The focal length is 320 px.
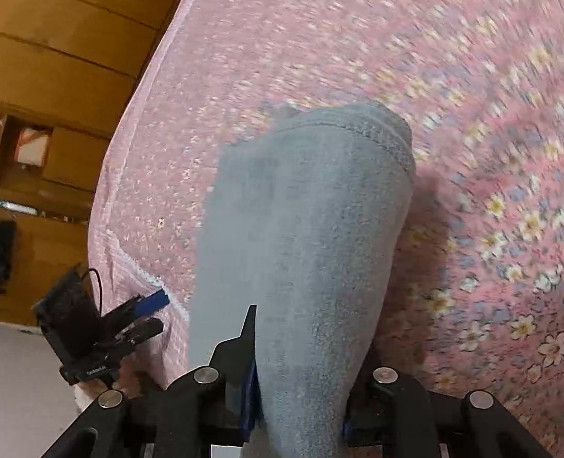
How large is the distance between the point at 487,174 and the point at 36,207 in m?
2.737

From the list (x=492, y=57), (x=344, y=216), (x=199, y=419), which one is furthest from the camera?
(x=492, y=57)

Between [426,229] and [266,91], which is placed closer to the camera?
[426,229]

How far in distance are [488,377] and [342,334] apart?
0.090m

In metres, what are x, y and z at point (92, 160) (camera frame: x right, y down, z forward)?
(-1.379, -0.494, 1.949)

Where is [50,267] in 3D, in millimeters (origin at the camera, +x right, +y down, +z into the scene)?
(-1942, 313, 2102)

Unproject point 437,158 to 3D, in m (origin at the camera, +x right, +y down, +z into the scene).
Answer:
(0.081, -0.037, 0.148)

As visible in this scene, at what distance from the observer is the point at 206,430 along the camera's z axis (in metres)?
0.066

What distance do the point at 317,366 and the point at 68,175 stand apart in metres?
2.417

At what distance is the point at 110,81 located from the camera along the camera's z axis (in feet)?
5.890

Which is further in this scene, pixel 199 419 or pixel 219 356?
pixel 219 356

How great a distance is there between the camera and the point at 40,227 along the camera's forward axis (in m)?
1.996

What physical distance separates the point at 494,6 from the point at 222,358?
9.09 inches

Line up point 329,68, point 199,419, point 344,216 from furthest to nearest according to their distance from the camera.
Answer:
point 329,68 → point 344,216 → point 199,419

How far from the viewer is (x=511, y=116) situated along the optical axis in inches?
4.64

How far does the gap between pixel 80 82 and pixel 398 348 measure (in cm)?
231.9

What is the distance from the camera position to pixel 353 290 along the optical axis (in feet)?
0.292

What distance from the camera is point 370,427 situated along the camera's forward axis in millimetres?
67

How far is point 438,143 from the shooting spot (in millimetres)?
149

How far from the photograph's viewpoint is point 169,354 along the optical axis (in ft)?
1.265

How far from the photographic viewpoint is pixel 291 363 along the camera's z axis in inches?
3.28

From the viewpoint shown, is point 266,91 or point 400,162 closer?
point 400,162

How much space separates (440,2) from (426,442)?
0.236 metres
